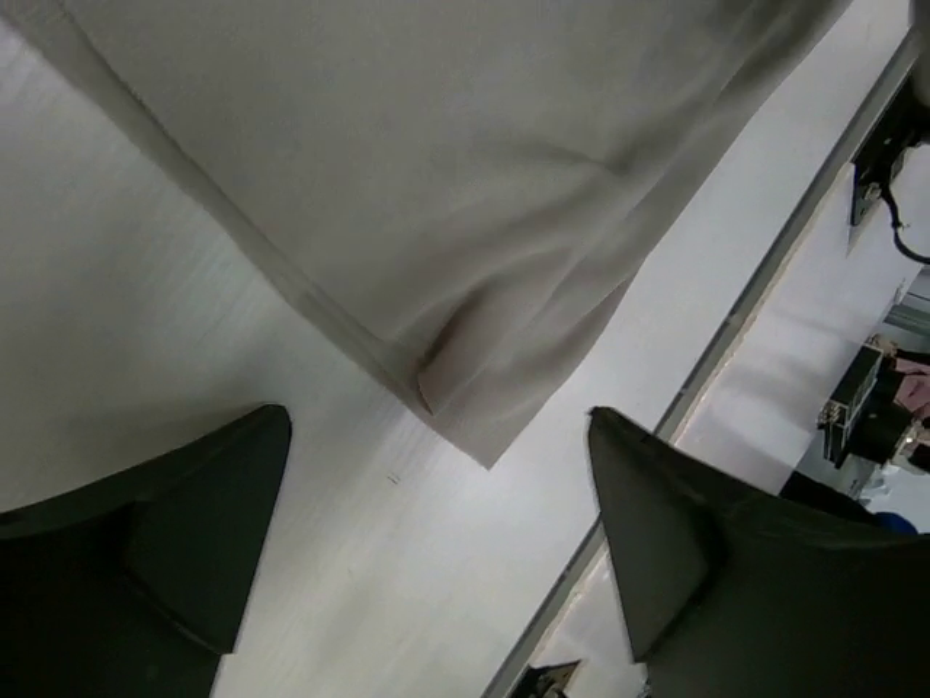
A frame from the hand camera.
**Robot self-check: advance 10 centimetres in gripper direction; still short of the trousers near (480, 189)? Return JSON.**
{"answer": false}

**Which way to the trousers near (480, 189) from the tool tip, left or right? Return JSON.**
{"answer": "right"}

